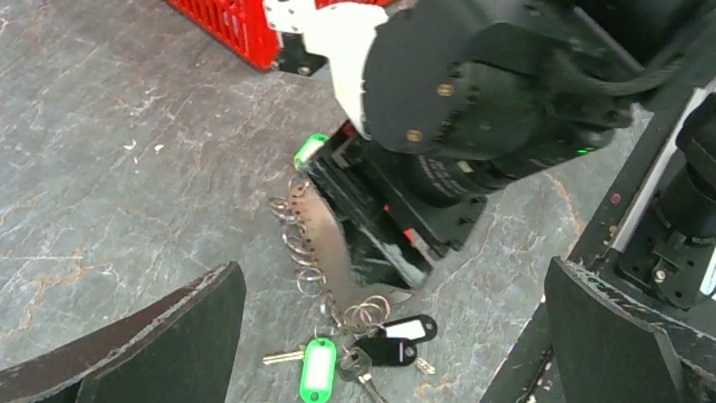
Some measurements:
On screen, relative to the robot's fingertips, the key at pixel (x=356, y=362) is lower.
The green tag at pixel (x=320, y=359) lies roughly 28.4 centimetres from the fingertips.
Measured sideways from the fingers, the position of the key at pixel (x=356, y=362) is 3.1 centimetres left.
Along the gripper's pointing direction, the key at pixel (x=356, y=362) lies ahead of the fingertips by 9.9 centimetres.
